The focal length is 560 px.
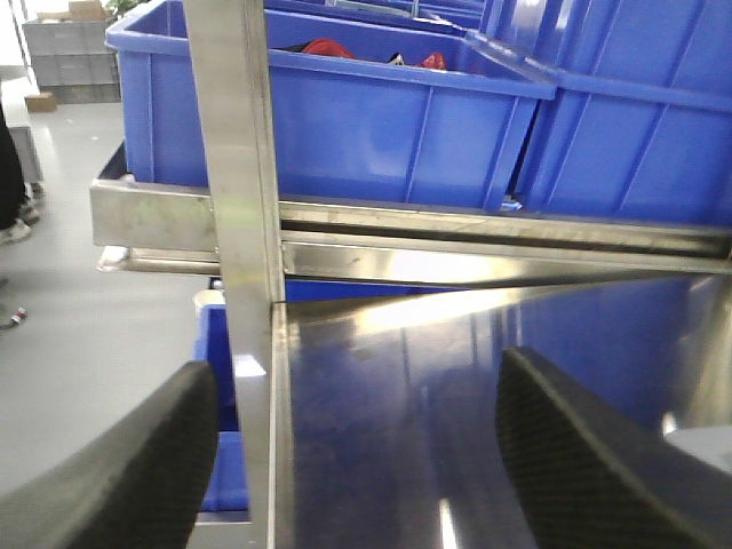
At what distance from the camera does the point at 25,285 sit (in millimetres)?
2019

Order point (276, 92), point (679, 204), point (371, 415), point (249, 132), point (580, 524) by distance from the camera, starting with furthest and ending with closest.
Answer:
point (679, 204)
point (276, 92)
point (249, 132)
point (371, 415)
point (580, 524)

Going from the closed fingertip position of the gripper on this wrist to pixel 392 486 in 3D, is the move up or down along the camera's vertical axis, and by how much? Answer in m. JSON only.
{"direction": "down", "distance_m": 0.137}

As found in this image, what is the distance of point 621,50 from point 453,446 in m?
0.477

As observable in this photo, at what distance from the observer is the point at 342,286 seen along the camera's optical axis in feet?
2.115

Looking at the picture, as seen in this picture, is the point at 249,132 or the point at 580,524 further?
the point at 249,132

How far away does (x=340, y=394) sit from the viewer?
48.9cm

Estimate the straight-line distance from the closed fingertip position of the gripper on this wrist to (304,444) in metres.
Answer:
0.340

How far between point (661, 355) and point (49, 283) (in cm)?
202.9

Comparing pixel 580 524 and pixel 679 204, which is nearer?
pixel 580 524

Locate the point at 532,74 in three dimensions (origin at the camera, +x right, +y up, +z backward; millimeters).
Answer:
(216, 213, -684)

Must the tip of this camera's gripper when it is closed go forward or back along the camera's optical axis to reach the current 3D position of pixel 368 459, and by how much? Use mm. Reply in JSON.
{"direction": "forward", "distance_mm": 305}

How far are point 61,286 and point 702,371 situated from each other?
201.1 cm

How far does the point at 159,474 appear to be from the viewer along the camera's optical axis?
0.081m

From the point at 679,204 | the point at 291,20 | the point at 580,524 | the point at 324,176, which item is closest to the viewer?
the point at 580,524

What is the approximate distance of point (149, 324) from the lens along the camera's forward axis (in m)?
1.827

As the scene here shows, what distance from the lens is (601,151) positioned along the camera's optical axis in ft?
2.263

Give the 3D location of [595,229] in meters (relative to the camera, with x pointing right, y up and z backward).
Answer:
(0.294, 0.028, -0.690)

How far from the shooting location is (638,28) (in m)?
0.624

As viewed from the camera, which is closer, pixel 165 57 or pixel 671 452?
pixel 671 452

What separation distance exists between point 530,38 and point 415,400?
0.516 meters

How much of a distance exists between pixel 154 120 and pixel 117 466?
56.6cm

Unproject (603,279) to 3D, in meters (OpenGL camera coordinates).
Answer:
(0.301, -0.033, -0.684)

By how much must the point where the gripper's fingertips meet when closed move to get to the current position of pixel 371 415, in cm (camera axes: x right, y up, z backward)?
(1.5, -10.5, -34.6)

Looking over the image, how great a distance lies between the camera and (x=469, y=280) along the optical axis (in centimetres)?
65.7

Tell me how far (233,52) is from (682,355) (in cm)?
50.2

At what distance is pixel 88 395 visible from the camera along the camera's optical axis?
1548 millimetres
